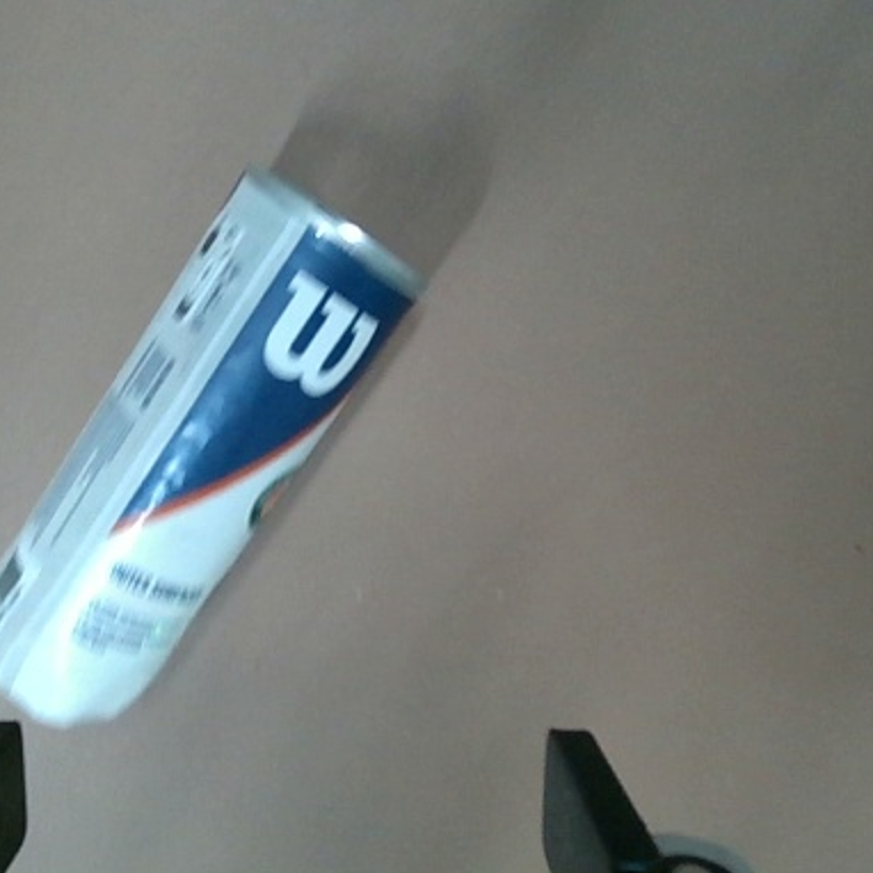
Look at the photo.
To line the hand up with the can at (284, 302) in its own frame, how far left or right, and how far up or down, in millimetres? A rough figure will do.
left 8, up 96
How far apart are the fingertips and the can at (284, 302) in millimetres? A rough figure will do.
156
